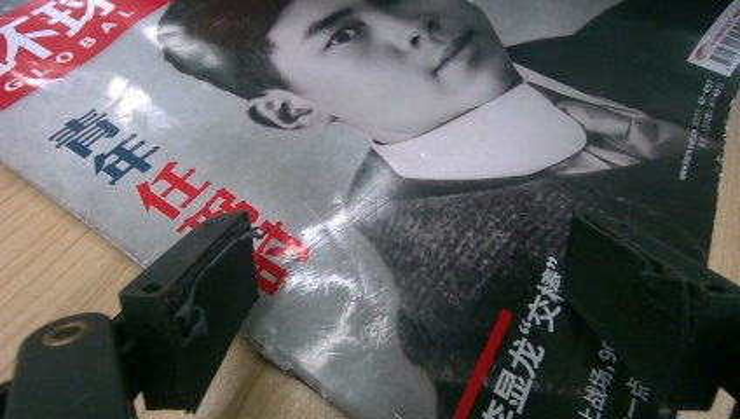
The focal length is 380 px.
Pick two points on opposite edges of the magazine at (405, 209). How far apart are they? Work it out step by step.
Real size ~ 18.8 cm
Opposite edges: (70, 209), (714, 209)
Size in the image = 714 - 70 = 644 px
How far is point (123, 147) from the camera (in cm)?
12.1
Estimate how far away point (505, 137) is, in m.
0.124
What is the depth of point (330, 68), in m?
0.139
